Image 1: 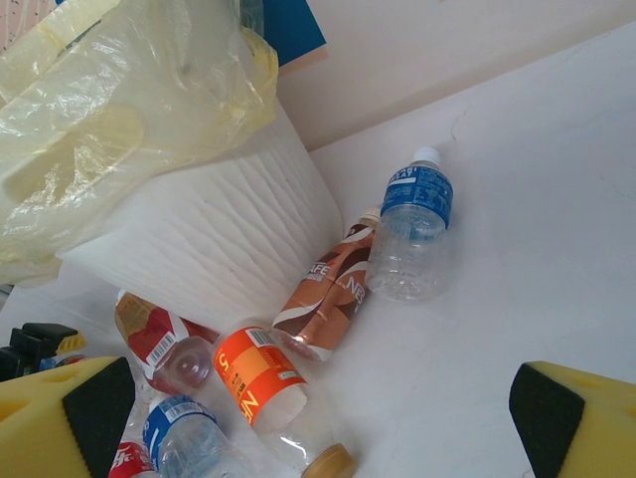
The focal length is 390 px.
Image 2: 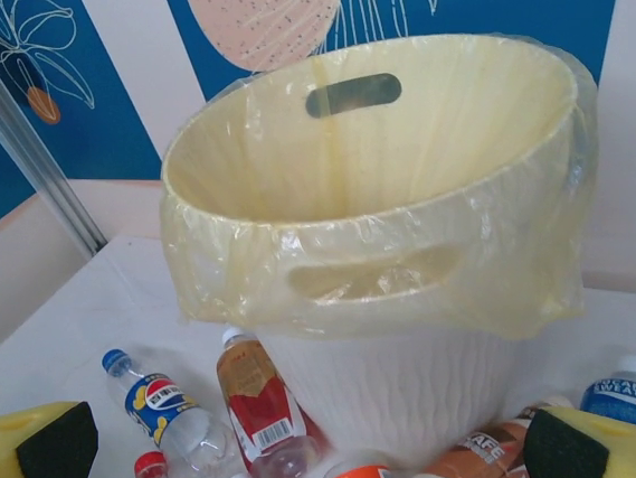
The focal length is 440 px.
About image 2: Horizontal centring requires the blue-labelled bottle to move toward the right.
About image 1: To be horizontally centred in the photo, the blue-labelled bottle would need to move left.
